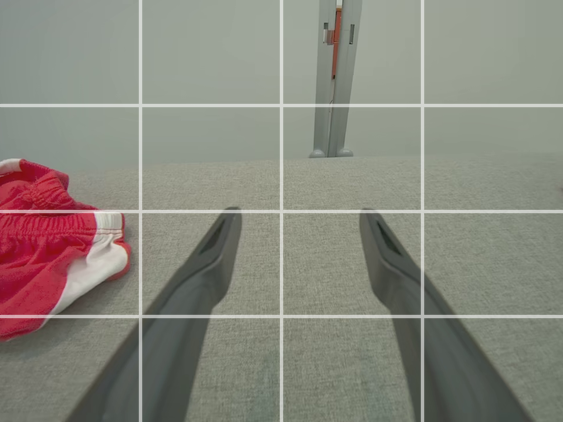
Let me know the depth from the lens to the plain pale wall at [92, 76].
I'd estimate 53.7 cm.

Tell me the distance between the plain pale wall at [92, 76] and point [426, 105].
~69.5 cm

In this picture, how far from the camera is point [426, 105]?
The camera is 62.7 cm from point [426, 105].

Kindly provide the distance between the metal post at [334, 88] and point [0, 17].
About 61.9 cm apart.

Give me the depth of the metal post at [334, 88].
Roughly 59.7 cm.

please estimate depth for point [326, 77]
57.9 cm or so.

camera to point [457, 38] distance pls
Its depth is about 54.8 cm.

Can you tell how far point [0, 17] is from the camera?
Maybe 46.7 cm.

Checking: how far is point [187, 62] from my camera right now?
The depth is 53.9 cm.

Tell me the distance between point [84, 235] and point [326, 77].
53.8 cm

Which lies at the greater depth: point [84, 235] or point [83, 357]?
Farther: point [84, 235]

